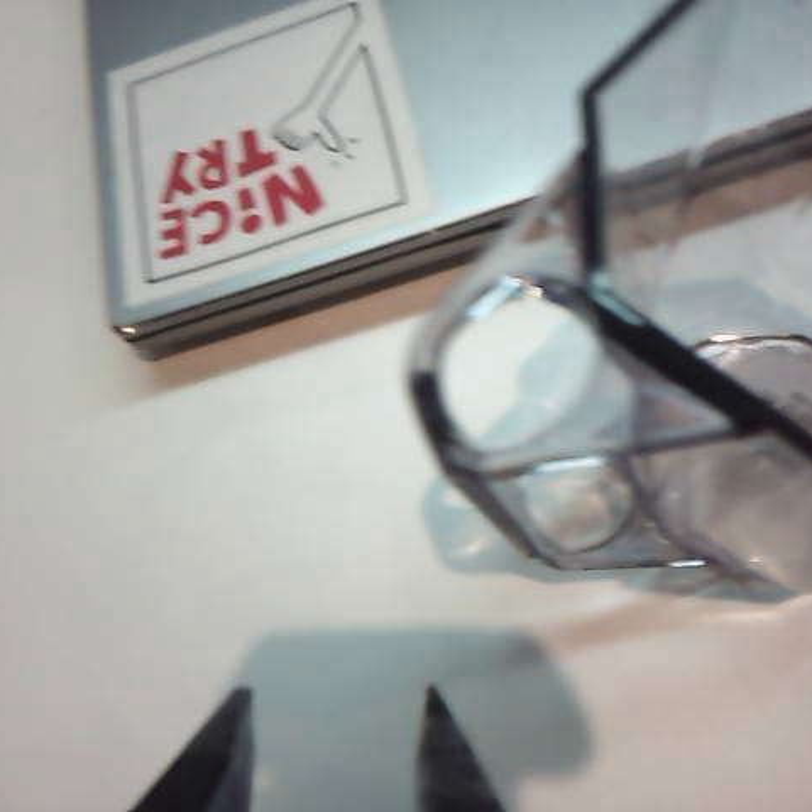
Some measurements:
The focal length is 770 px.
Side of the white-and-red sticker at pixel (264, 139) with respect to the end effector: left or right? left
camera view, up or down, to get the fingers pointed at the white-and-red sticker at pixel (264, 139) up
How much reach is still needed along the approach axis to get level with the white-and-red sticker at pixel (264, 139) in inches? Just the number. 6.6
